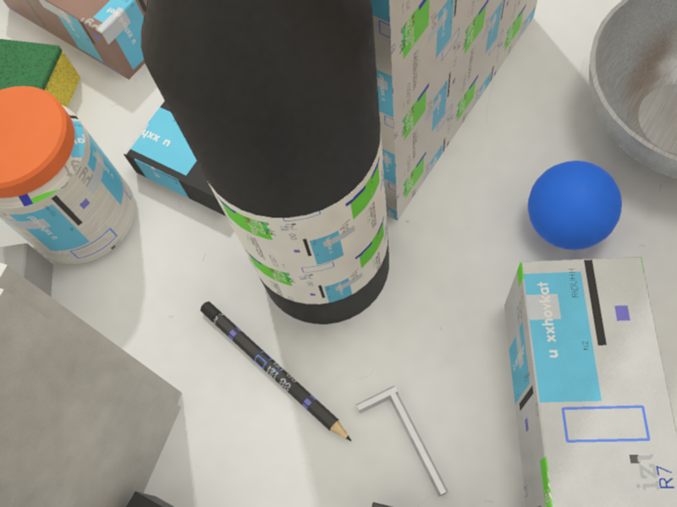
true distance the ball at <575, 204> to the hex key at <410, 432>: 16.8 cm
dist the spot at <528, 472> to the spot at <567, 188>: 16.8 cm
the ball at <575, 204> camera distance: 41.1 cm
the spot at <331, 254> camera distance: 35.5 cm
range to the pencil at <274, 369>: 43.3 cm
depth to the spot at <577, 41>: 52.4 cm
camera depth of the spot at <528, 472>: 38.3 cm
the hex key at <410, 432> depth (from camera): 41.3 cm
